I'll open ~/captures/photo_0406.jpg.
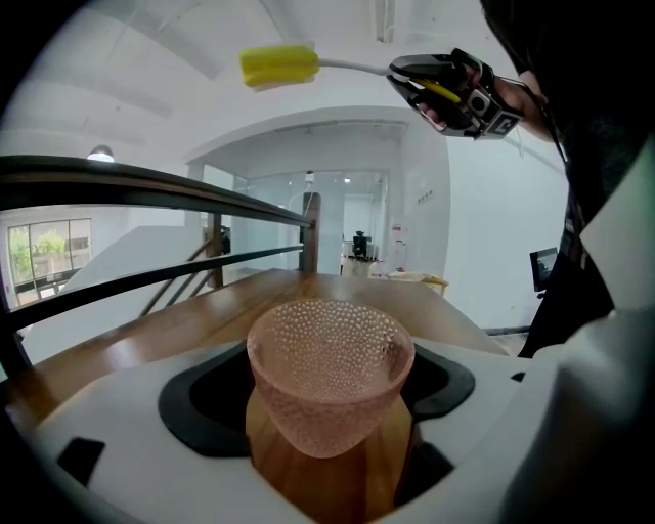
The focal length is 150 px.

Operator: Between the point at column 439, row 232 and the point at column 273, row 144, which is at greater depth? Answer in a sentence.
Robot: Looking at the point at column 439, row 232 and the point at column 273, row 144, the one further back is the point at column 273, row 144.
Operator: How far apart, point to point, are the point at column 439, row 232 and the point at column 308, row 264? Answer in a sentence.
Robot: Measured point to point, the point at column 439, row 232 and the point at column 308, row 264 are 1.4 m apart.
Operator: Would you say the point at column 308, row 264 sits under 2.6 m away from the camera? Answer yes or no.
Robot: yes
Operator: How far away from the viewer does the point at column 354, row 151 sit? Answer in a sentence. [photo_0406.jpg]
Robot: The point at column 354, row 151 has a depth from the camera of 2.9 m.
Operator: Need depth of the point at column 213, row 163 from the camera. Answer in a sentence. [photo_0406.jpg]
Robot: From where the picture was taken, the point at column 213, row 163 is about 2.5 m away.
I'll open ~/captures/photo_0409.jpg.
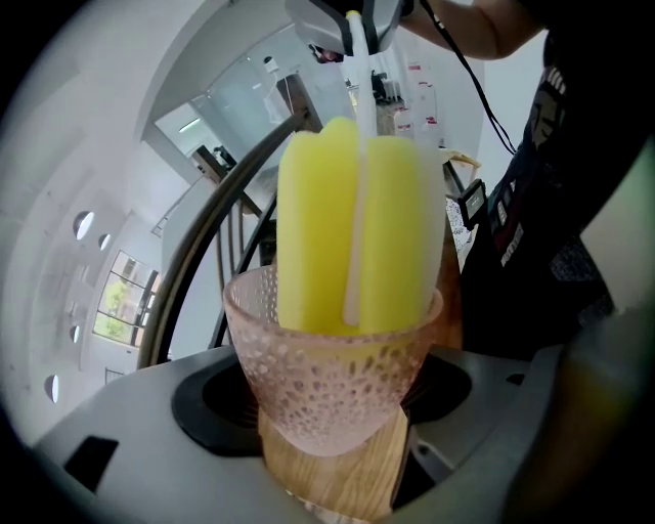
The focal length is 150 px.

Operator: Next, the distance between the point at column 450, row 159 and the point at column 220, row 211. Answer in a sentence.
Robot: The real-world distance between the point at column 450, row 159 and the point at column 220, row 211 is approximately 1.2 m.
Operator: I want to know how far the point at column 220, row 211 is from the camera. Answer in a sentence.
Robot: The photo places the point at column 220, row 211 at a depth of 0.4 m.
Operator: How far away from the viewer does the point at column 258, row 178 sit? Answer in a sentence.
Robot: The point at column 258, row 178 is at a depth of 3.4 m.
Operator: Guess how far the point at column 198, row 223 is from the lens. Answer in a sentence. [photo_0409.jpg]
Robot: In camera coordinates, the point at column 198, row 223 has a depth of 0.4 m.
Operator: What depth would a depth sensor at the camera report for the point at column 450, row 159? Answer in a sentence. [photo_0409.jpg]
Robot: The range from the camera to the point at column 450, row 159 is 0.6 m.
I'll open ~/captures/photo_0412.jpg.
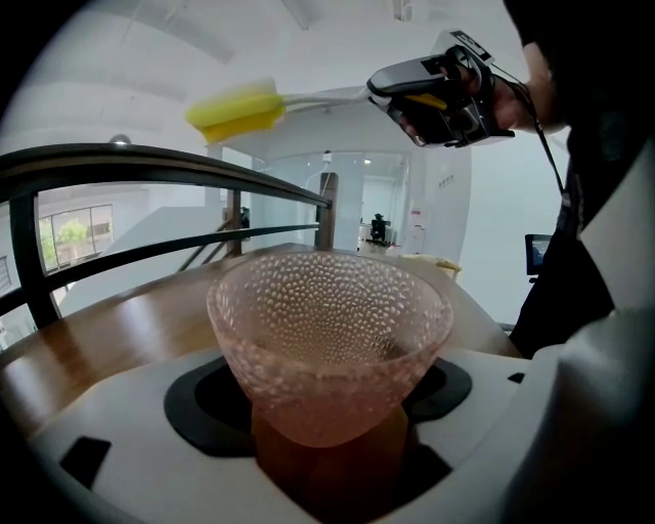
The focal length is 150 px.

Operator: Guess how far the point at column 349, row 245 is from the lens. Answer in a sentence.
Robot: The distance from the camera to the point at column 349, row 245 is 3.5 m.
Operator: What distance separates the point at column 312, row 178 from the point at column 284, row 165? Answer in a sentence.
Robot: The distance of the point at column 312, row 178 from the point at column 284, row 165 is about 0.9 m.
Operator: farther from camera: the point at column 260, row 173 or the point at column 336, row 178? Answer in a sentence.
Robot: Measured from the camera, the farther of the point at column 260, row 173 and the point at column 336, row 178 is the point at column 336, row 178.
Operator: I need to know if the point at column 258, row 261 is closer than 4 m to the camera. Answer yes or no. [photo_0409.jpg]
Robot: yes
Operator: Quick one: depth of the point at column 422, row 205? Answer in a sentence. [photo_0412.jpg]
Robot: From where the picture was taken, the point at column 422, row 205 is about 2.3 m away.
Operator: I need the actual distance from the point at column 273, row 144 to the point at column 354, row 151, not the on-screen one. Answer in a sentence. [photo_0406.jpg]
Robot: The 3D distance between the point at column 273, row 144 and the point at column 354, row 151 comes to 2.0 m.
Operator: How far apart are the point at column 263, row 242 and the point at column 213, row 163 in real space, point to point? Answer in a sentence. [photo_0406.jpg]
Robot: The vector from the point at column 263, row 242 to the point at column 213, row 163 has a length of 2.2 m.
